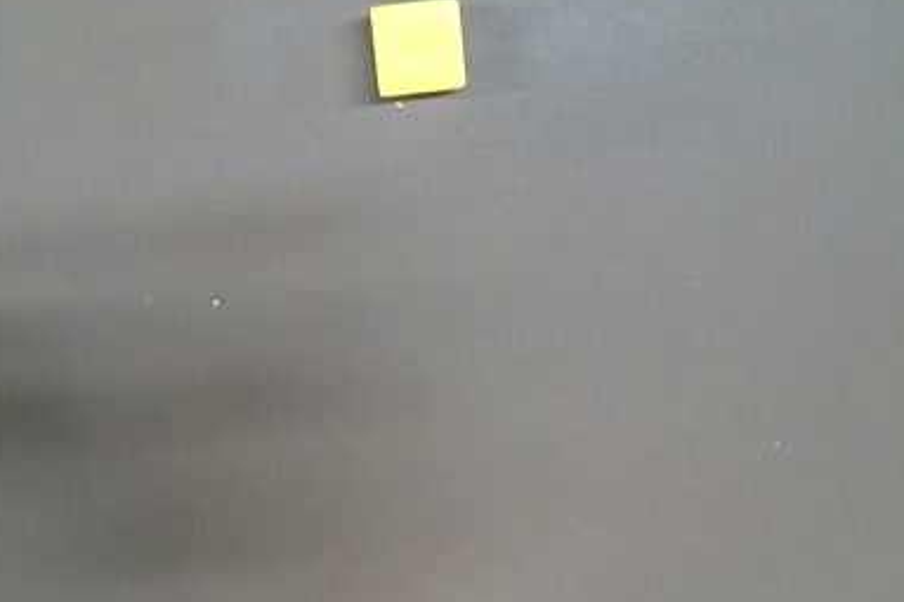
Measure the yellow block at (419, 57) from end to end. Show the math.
True span ≈ 5.0 cm
Edges: (413, 0), (423, 92)
Span in pixels = √((423 - 413)² + (92 - 0)²) = 93 px
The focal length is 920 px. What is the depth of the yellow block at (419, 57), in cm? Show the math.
Depth = focal length × true span / span in pixels = 920 × 5.0 / 93 = 49.5 cm
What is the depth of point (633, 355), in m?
0.606
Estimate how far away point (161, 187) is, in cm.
57.6
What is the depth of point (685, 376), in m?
0.611
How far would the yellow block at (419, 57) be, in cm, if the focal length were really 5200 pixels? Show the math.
Depth = focal length × true span / span in pixels = 5200 × 5.0 / 93 = 279.6 cm
